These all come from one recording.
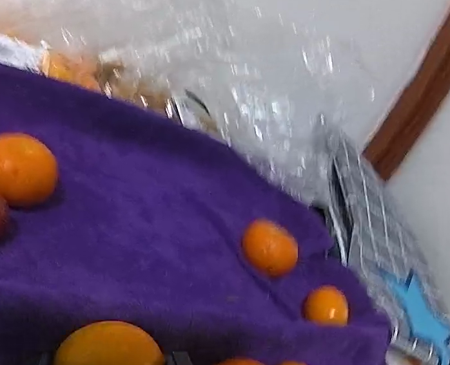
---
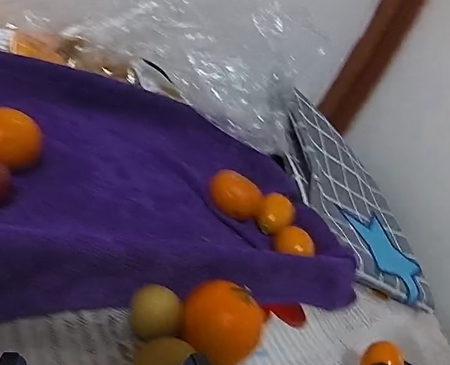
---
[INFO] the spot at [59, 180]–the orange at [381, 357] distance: 22.9 cm
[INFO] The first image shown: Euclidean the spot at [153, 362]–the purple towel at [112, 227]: 12.3 cm
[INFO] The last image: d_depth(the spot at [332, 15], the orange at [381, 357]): 46.1 cm
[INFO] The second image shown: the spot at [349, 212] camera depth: 49.7 cm
